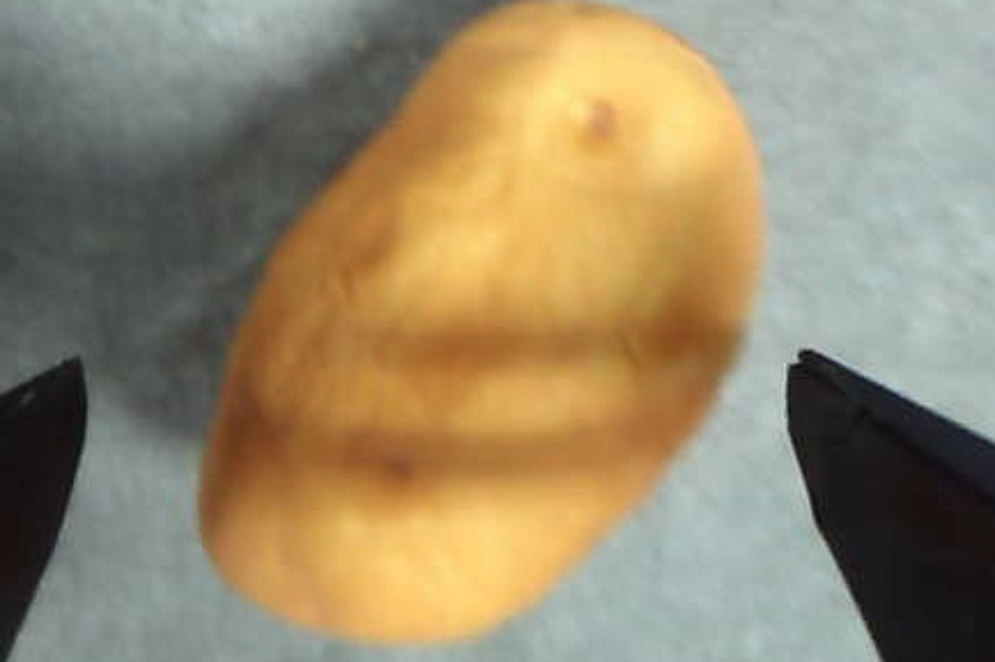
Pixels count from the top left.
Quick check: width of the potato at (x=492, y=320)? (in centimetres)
5.7

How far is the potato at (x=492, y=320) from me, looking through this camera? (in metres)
0.122

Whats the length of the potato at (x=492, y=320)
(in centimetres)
9.3

